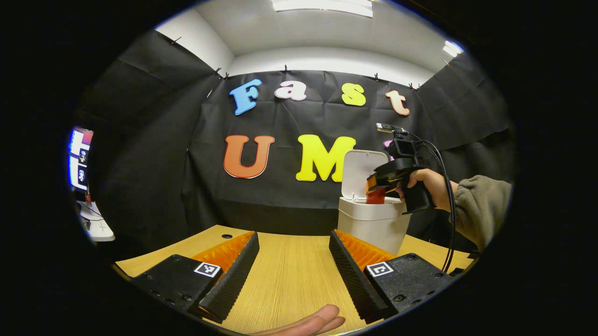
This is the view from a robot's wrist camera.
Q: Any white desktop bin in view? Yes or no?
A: Yes
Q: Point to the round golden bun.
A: I can't find the round golden bun in this picture.
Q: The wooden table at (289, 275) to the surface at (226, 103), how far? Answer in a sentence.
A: They're about 1109 millimetres apart.
